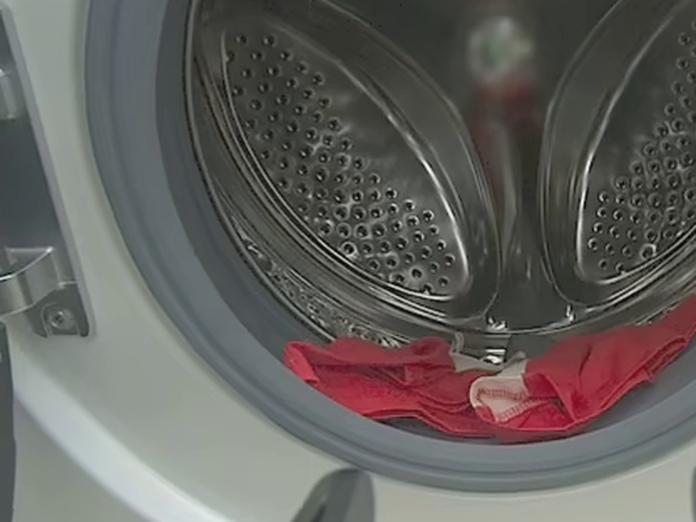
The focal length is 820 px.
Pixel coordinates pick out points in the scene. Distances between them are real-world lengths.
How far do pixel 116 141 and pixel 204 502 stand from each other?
0.17m

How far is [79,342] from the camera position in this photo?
393 millimetres

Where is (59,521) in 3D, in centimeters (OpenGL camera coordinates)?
(-13.9, -12.8, -41.8)

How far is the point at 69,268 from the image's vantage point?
379 mm

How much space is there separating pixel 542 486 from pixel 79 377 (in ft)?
0.73

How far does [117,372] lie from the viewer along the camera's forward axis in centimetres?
39.5

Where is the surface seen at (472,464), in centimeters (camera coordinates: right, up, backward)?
(6.0, -9.8, -38.8)

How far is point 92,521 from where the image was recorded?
41.5 cm

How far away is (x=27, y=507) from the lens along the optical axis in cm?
41.8

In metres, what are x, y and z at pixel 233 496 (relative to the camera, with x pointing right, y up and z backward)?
(-0.055, -0.114, -0.404)

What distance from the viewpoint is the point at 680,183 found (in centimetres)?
65.5

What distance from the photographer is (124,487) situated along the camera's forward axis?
1.322ft

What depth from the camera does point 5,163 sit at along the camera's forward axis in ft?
1.19

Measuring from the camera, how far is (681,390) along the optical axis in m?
0.36

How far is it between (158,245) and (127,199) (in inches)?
0.84

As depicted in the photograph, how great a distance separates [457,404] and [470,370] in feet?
0.07
